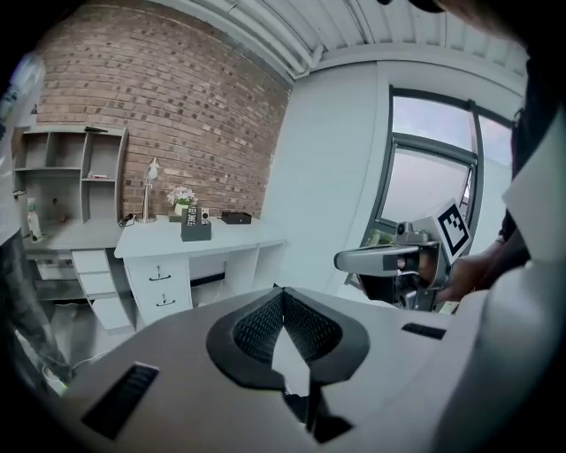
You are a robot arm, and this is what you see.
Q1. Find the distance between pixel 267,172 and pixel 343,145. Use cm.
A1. ~87.6 cm

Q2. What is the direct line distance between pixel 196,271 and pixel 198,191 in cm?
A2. ~77.3 cm

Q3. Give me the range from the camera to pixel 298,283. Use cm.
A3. ~132.0 cm

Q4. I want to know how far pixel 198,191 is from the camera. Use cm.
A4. ~102.7 cm

